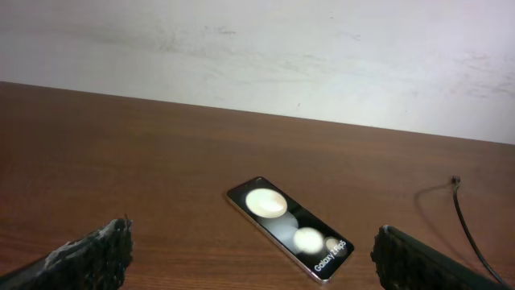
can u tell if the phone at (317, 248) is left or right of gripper right
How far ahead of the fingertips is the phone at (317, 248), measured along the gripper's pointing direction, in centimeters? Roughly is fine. 15cm
